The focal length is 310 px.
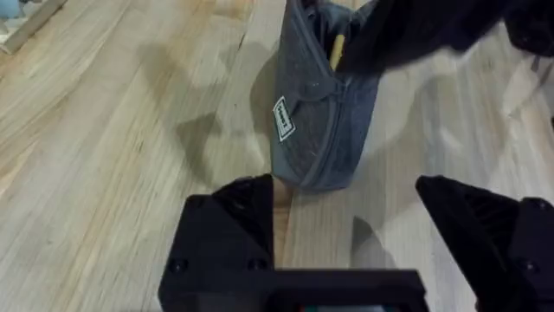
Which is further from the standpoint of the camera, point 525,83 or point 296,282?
point 525,83

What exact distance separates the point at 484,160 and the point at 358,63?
0.277 m

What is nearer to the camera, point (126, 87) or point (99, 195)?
point (99, 195)

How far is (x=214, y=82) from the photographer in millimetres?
337

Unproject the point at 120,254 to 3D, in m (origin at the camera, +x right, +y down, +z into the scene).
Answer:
(-0.118, 0.073, 0.243)

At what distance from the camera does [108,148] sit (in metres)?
0.281

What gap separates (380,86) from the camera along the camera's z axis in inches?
14.99

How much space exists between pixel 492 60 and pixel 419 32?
0.410 m

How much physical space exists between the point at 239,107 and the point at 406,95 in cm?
20.4

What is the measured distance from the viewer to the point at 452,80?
0.410 metres

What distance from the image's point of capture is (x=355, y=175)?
1.034 ft

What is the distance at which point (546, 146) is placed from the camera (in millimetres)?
383

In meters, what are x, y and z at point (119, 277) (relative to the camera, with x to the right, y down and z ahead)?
(-0.116, 0.088, 0.236)

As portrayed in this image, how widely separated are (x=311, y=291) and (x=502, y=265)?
0.303 feet

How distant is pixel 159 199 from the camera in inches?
10.56

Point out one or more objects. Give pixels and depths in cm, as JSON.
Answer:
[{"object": "bag", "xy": [313, 130], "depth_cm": 25.2}]

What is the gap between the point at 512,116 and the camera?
0.397 meters

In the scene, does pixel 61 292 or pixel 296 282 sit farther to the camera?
pixel 61 292
